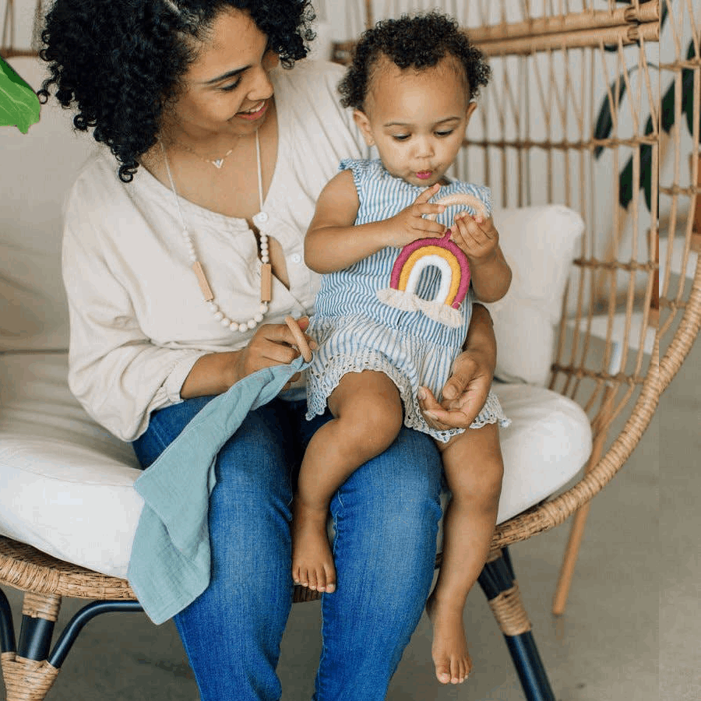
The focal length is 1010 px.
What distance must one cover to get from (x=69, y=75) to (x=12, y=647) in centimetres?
78

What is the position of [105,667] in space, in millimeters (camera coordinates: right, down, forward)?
(-417, 540, 1717)

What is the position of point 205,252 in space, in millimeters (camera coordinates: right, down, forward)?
(-205, -138, 1426)

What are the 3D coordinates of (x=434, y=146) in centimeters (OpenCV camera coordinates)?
(11, -27, 131)

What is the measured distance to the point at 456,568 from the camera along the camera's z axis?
124 centimetres

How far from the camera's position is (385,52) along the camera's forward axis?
1.33 metres

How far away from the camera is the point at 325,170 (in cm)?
152

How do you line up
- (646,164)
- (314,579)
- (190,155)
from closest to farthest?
(314,579)
(190,155)
(646,164)

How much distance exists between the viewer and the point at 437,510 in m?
1.18

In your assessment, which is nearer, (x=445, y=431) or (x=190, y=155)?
(x=445, y=431)

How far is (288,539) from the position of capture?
117 cm

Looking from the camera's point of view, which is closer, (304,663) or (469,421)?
(469,421)

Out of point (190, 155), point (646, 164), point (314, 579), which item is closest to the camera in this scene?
point (314, 579)

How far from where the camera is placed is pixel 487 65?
4.69ft

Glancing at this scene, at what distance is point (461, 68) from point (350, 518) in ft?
1.98

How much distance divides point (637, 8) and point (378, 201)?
0.52 metres

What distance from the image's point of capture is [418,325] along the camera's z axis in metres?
1.32

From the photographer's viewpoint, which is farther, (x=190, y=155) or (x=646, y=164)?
(x=646, y=164)

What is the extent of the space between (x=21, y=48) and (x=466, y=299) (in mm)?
1513

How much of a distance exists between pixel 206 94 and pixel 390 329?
1.28 feet

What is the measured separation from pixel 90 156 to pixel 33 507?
0.58m

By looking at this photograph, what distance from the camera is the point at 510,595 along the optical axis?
1445mm

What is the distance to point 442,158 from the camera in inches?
52.1
